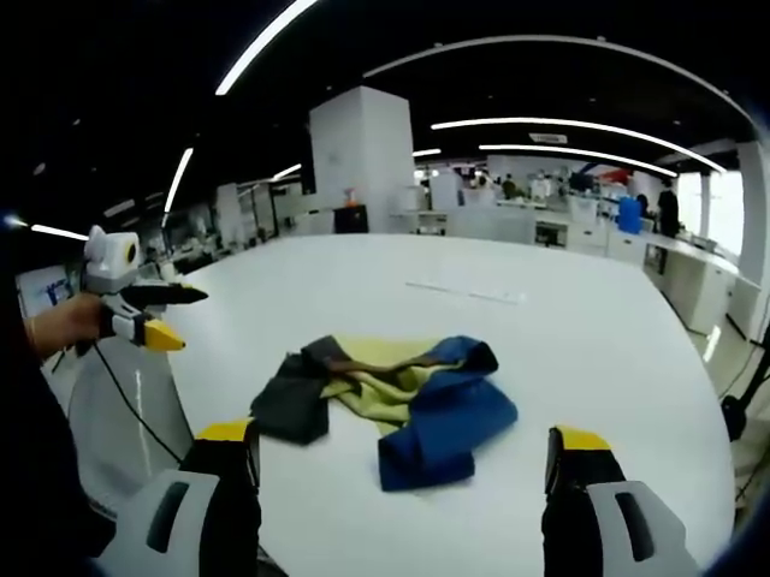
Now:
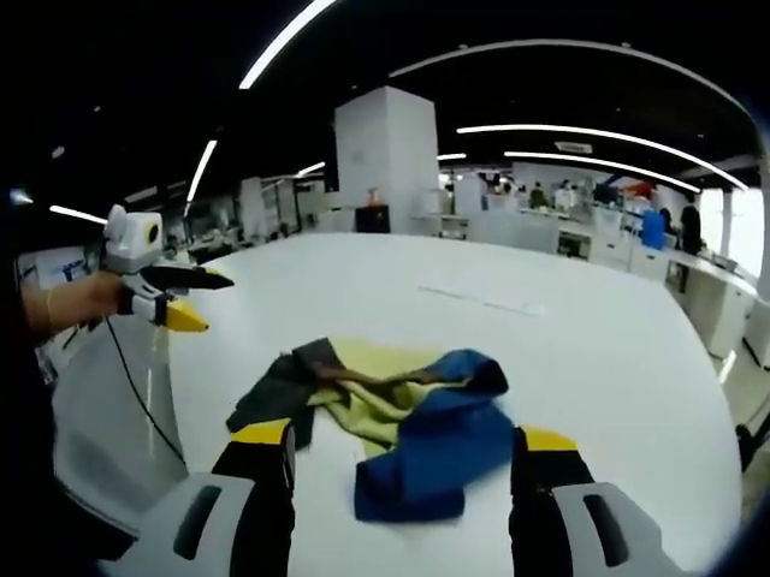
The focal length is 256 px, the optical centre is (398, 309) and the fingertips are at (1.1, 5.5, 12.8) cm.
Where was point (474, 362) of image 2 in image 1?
[467, 346]
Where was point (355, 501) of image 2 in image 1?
[380, 474]
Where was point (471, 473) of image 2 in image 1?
[475, 438]
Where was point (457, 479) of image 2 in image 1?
[464, 444]
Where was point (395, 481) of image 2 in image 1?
[414, 451]
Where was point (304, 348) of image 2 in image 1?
[312, 345]
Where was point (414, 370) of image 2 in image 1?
[415, 357]
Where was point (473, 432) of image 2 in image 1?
[472, 404]
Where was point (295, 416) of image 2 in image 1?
[310, 409]
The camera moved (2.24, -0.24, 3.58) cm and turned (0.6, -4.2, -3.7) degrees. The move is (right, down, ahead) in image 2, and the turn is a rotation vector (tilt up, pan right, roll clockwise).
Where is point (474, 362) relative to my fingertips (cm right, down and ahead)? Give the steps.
Match in image 1: (467, 346)
Lens distortion: too large to triangulate
Estimated depth ~ 26.3 cm
Right of the camera ~ 8.2 cm
Down from the camera ~ 5.8 cm
Offset = (right, down, depth) - fingertips = (8.2, 5.8, 26.3) - (1.1, 5.5, 12.8) = (7.1, 0.3, 13.5) cm
Between the fingers? no
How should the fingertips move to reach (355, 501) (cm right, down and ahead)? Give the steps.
Match in image 1: (380, 474)
Lens distortion: too large to triangulate
Estimated depth ~ 16.1 cm
Right of the camera ~ -3.5 cm
Down from the camera ~ 15.5 cm
Offset = (right, down, depth) - fingertips = (-3.5, 15.5, 16.1) - (1.1, 5.5, 12.8) = (-4.6, 10.0, 3.3) cm
Between the fingers? no
